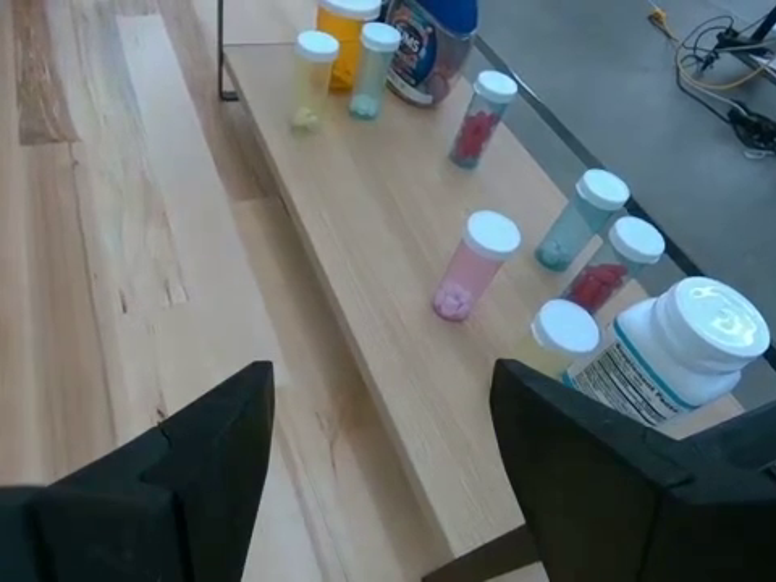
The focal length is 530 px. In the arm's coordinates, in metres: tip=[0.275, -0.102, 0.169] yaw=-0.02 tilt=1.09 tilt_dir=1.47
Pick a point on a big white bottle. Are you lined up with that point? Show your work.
Big white bottle: pixel (674, 351)
Where the gripper would land if lowered vertically: below the picture
Offset right in the picture ≈ 0.138 m
Offset up in the picture ≈ 0.065 m
Picture right, in the arm's axes = (cos(yaw), sin(yaw)) = (cos(-0.02), sin(-0.02)) = (1.000, -0.020)
Picture up, in the arm's axes = (-sin(yaw), cos(yaw)) = (0.020, 1.000)
Move = offset right × picture right + offset up × picture up = 0.138 × (1.000, -0.020) + 0.065 × (0.020, 1.000) = (0.139, 0.062) m
New position = tip + move = (0.275, -0.102) + (0.139, 0.062) = (0.414, -0.040) m
Distance to move = √(0.139² + 0.062²) = 0.152 m
Lined up (within 0.02 m)? 0.152 ≥ 0.02, so no
